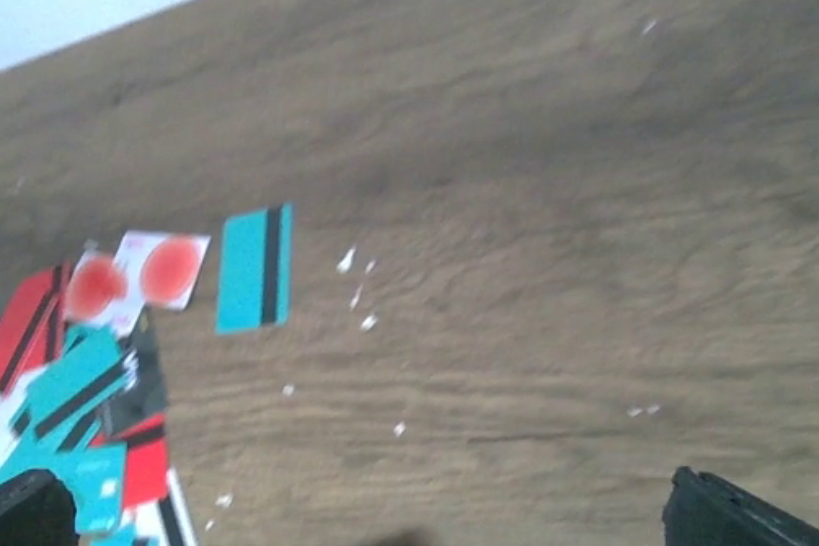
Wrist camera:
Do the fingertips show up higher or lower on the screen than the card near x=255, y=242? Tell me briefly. In the photo, the fingertips appear lower than the card near x=255, y=242.
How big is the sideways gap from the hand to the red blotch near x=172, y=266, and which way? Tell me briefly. Something like 0.142 m left.
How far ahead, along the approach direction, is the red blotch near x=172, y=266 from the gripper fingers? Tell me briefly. Approx. 0.350 m.
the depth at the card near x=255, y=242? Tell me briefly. Roughly 0.438 m.
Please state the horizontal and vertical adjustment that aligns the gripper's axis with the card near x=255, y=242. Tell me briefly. You'd move 0.077 m left and 0.089 m down.
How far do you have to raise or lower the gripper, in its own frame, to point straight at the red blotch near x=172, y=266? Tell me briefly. Shift 0.114 m down.
